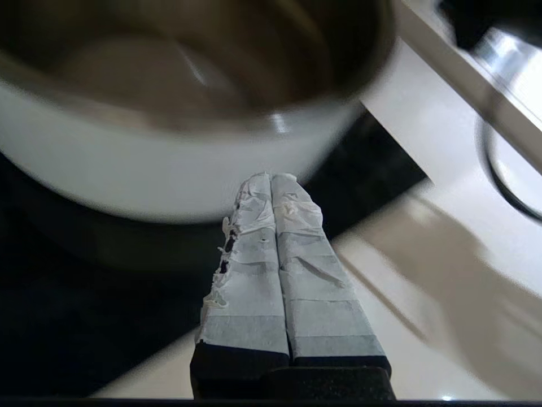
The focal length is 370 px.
Work out how far the pot at pixel x=114, y=164 is from point x=88, y=139.
Answer: ~0.021 metres
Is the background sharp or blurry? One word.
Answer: Blurry
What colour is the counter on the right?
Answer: White or off-white
Pick the farther one: the pot at pixel x=114, y=164 or point x=117, y=219.
Answer: Point x=117, y=219
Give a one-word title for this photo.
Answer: Gripper
